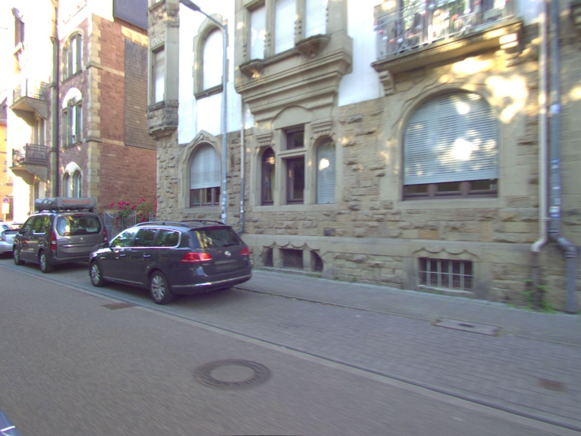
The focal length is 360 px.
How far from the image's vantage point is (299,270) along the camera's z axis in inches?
374

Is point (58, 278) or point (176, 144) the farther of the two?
point (176, 144)

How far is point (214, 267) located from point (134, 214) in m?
9.70

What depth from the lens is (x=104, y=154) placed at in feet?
56.8

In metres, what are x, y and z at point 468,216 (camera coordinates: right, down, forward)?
(3.30, -0.03, 6.97)

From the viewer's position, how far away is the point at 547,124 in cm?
623

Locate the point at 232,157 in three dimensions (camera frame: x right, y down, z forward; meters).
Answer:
(-1.77, -1.77, 10.84)

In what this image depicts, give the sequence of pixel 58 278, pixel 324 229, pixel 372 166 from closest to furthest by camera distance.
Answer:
pixel 372 166 < pixel 324 229 < pixel 58 278

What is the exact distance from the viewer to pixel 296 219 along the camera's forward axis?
937cm

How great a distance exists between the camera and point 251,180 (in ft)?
34.2

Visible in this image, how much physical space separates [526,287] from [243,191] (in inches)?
274

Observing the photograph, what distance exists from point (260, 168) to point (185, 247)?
4.64 meters

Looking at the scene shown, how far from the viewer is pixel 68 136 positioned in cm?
1856

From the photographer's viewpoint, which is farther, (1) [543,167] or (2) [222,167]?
(2) [222,167]

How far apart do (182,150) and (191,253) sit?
7.16m

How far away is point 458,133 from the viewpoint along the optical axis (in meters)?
7.29

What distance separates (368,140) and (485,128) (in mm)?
2246

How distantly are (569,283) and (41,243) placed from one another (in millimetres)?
12484

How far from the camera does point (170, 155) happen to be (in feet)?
42.0

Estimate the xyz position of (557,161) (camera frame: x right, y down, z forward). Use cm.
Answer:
(426, -87, 611)

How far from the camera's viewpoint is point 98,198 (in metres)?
17.1

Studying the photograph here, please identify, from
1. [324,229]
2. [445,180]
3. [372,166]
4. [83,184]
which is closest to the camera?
[445,180]

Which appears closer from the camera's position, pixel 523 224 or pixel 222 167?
pixel 523 224
